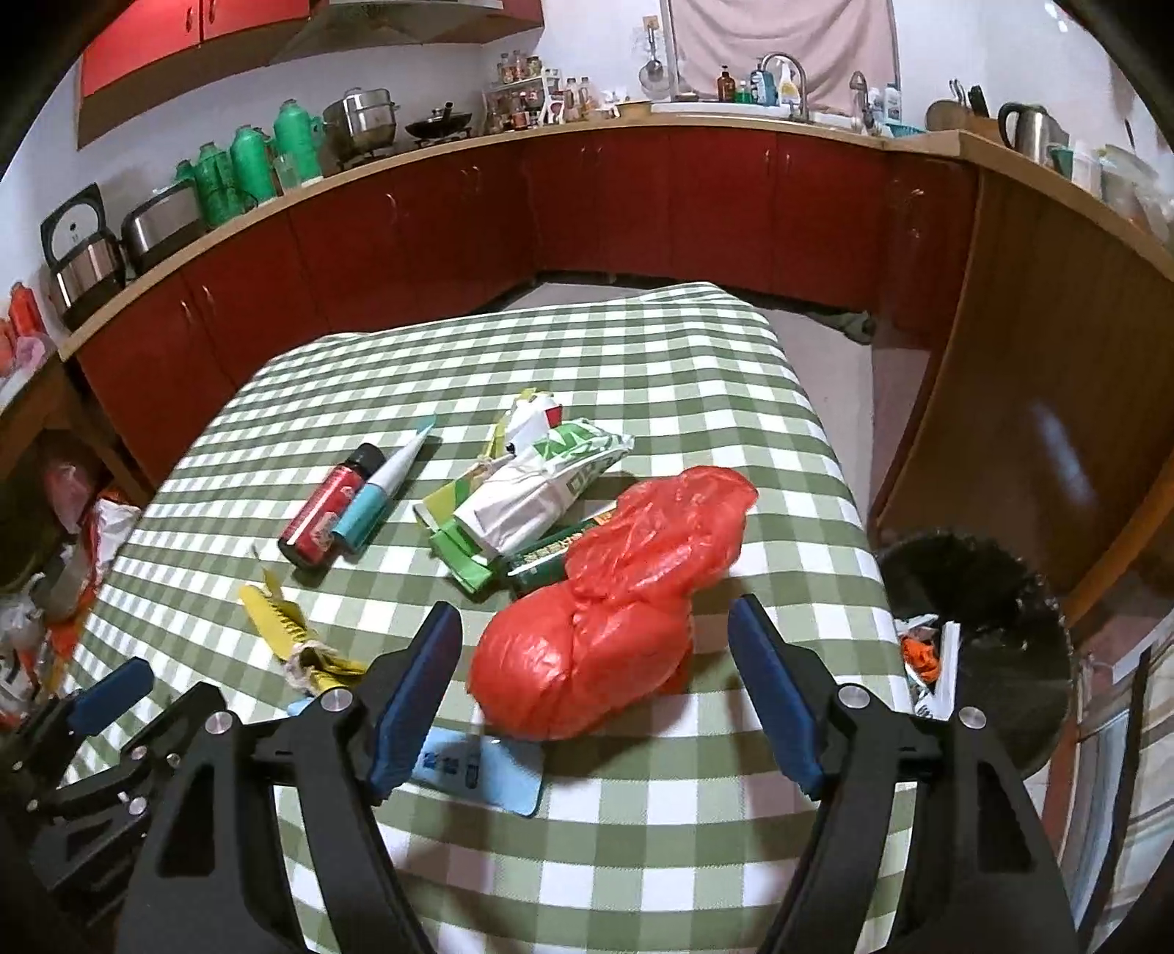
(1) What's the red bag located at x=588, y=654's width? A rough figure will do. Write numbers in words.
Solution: four centimetres
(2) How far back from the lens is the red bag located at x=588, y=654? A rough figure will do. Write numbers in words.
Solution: ten centimetres
